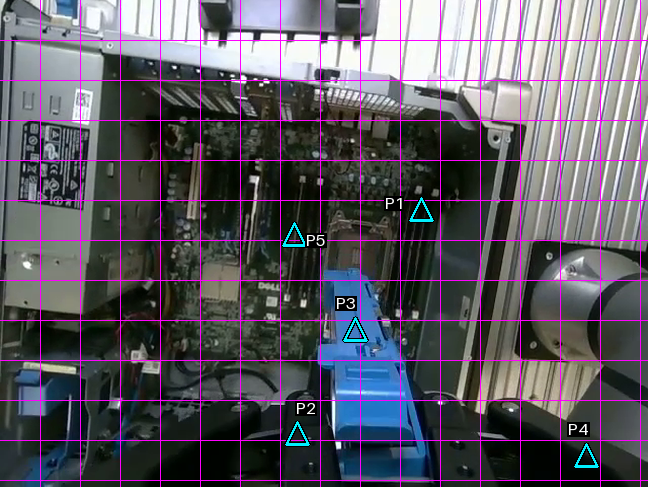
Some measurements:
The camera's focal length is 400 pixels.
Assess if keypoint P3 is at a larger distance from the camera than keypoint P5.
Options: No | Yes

No

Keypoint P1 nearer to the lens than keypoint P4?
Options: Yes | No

No

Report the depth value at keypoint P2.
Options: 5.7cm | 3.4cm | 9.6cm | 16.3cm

9.6cm

